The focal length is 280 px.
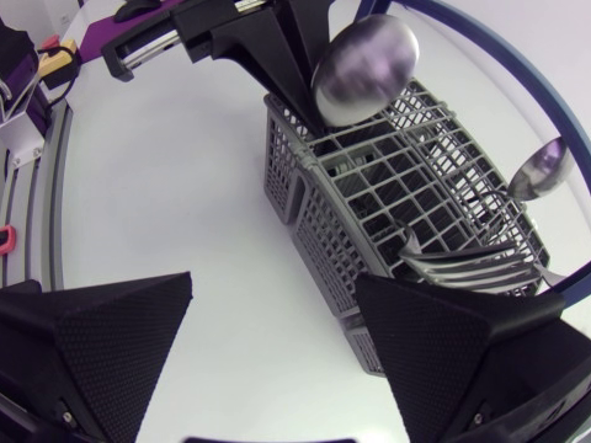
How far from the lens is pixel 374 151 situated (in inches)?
7.02

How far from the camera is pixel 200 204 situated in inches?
10.60

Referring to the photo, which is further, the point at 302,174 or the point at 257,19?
the point at 302,174

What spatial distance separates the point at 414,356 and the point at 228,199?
0.24 meters

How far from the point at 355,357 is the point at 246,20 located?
0.842 ft

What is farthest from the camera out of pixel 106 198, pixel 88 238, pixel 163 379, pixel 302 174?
pixel 106 198

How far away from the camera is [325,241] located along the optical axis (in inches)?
7.49

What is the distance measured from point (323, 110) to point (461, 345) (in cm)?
11.7

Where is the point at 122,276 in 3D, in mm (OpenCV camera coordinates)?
(-162, 54, 225)

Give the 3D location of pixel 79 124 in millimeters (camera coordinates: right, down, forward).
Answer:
(-307, -135, 294)

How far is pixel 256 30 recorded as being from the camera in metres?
0.11

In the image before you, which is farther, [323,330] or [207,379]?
[323,330]

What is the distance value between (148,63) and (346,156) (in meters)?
0.40

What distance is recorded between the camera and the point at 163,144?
29.5cm

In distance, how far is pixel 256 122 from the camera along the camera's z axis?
1.070 ft

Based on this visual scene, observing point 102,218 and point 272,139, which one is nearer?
point 272,139

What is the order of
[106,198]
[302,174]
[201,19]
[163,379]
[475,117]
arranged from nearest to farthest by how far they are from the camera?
[201,19], [302,174], [163,379], [106,198], [475,117]

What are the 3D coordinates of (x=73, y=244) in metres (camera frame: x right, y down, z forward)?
(-0.233, 0.028, 0.227)

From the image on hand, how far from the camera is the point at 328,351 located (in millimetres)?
226

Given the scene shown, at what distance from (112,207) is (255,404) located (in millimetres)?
240

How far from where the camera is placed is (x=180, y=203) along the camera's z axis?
0.27 m

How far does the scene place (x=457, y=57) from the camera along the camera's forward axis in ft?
1.74

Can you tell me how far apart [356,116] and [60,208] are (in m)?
0.32
